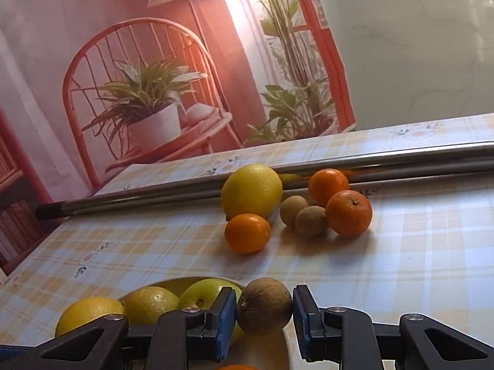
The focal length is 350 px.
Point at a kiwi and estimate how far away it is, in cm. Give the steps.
Location: (266, 304)
Opposite edges: (264, 277), (264, 335)
Span in the image = 335 - 277 = 58 px
Actual span ≈ 2.2 cm
Distance = focal length * actual span / span in the image = 350 * 2.2 / 58 = 13.3 cm
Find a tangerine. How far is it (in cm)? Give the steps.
Location: (328, 181)
Opposite edges: (310, 196), (342, 173)
Span in the image = sqrt((342 - 310)^2 + (196 - 173)^2) = 39 px
Actual span ≈ 3.6 cm
Distance = focal length * actual span / span in the image = 350 * 3.6 / 39 = 32.3 cm
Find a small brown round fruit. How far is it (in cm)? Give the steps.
Location: (310, 221)
Opposite edges: (295, 224), (326, 218)
Span in the image = sqrt((326 - 295)^2 + (224 - 218)^2) = 32 px
Actual span ≈ 2.7 cm
Distance = focal length * actual span / span in the image = 350 * 2.7 / 32 = 29.5 cm
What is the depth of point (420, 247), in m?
0.240
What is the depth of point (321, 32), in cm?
107.8
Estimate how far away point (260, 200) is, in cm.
32.2
